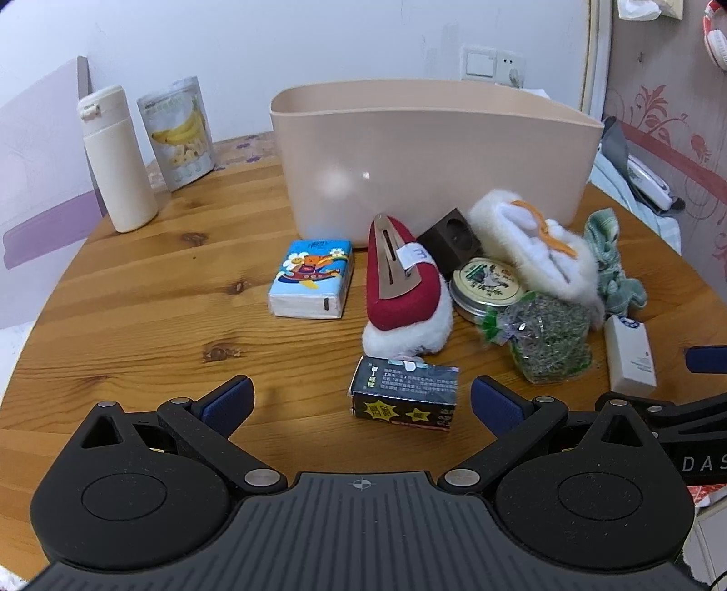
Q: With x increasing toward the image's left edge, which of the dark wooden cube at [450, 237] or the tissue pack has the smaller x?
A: the dark wooden cube
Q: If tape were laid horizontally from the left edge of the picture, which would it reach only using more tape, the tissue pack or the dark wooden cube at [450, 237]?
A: the dark wooden cube
